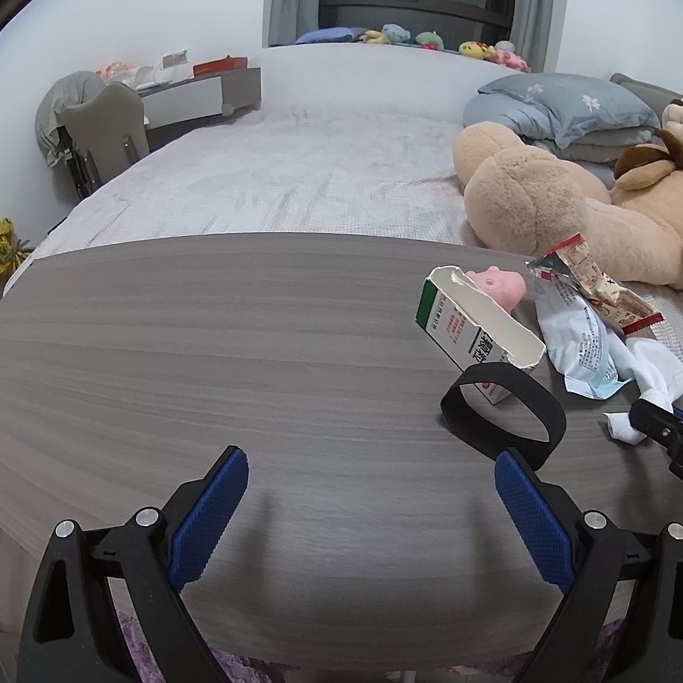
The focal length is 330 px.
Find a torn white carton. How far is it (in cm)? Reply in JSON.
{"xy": [459, 316], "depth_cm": 17.9}
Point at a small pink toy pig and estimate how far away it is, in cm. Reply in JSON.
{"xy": [507, 287], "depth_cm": 20.9}
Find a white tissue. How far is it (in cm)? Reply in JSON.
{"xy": [645, 360], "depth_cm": 18.3}
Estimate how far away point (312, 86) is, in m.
1.197
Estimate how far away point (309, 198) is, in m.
0.548
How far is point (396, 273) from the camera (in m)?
0.254
